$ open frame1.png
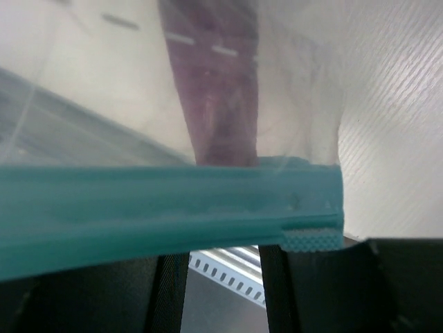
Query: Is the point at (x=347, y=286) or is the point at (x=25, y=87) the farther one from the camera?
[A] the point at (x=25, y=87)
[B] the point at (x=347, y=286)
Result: [A] the point at (x=25, y=87)
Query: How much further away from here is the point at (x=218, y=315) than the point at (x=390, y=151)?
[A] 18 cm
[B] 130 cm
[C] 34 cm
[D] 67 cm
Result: [A] 18 cm
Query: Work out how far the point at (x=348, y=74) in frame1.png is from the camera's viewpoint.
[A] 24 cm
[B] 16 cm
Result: [B] 16 cm
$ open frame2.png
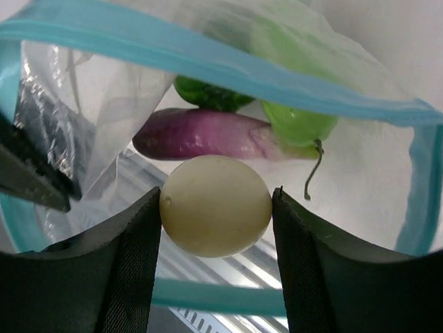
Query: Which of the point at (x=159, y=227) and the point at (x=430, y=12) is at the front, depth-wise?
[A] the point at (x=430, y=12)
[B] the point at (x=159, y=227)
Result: [B] the point at (x=159, y=227)
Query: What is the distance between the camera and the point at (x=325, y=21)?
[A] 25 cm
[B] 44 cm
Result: [A] 25 cm
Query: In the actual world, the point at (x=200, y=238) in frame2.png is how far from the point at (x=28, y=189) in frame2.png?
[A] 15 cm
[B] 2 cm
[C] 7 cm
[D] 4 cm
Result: [C] 7 cm
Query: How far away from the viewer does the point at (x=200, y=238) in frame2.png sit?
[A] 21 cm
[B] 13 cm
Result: [B] 13 cm
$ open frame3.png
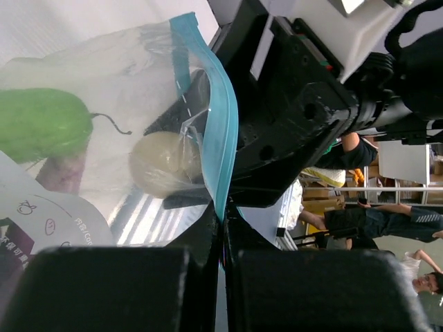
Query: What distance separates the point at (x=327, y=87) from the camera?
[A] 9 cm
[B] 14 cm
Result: [B] 14 cm
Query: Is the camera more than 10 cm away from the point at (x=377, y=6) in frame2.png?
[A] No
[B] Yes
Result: [B] Yes
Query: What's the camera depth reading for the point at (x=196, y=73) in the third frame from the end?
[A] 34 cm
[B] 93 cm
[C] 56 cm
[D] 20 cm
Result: [D] 20 cm
